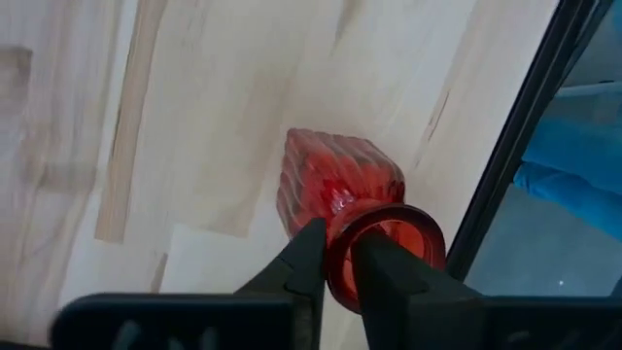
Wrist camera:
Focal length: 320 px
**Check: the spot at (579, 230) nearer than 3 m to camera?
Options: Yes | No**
Yes

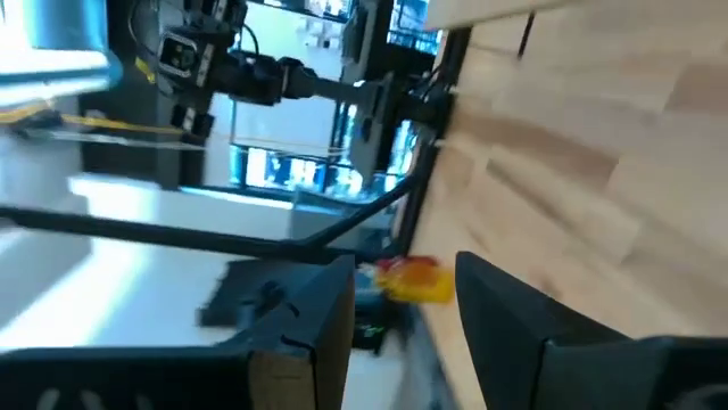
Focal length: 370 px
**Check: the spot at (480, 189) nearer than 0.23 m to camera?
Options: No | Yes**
No

